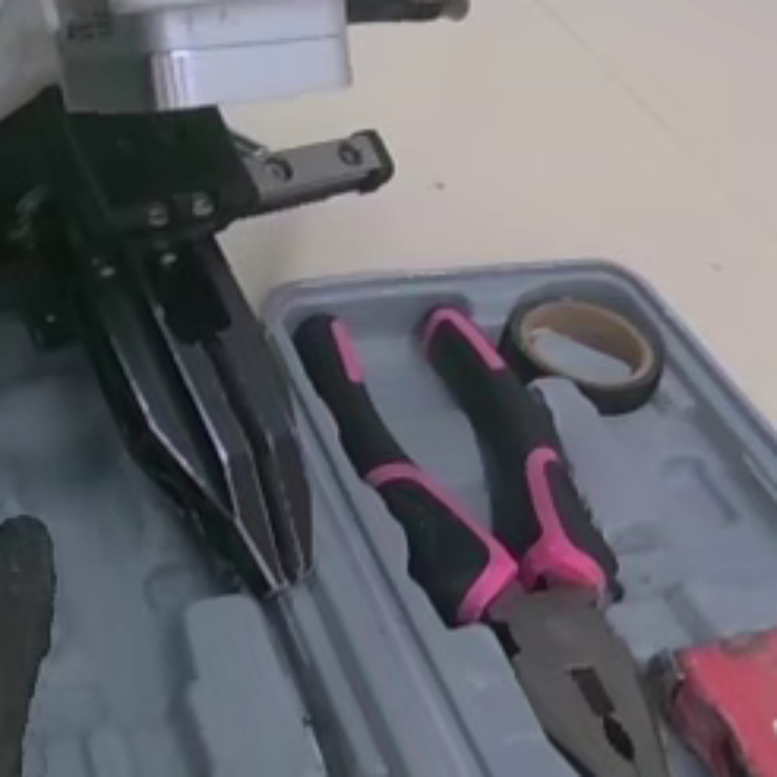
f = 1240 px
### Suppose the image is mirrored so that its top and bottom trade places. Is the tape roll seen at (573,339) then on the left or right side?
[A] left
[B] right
[B] right

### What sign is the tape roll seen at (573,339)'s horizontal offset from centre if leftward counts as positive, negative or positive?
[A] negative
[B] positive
[A] negative

